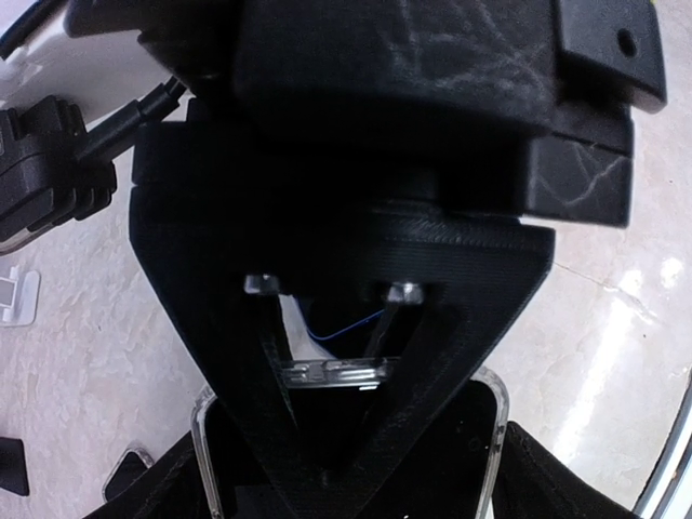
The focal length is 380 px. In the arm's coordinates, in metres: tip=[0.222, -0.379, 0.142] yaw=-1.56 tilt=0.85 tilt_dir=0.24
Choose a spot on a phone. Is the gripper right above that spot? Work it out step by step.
Phone: pixel (474, 449)
Spot straight below the gripper: (351, 449)
Error right in the image ≈ 0.032 m
Error up in the image ≈ 0.000 m
Image right, in the arm's axes = (cos(yaw), sin(yaw)) = (cos(-1.56), sin(-1.56)) = (0.011, -1.000)
Image up, in the arm's axes = (-sin(yaw), cos(yaw)) = (1.000, 0.011)
Move = error right * image right + error up * image up = 0.032 * (0.011, -1.000) + 0.000 * (1.000, 0.011) = (0.000, -0.032) m
New position = tip + move = (0.222, -0.379) + (0.000, -0.032) = (0.222, -0.411) m
Distance to move = sqrt(0.000^2 + (-0.032)^2) = 0.032 m
Lined up (within 0.02 m)? 0.032 >= 0.02, so no
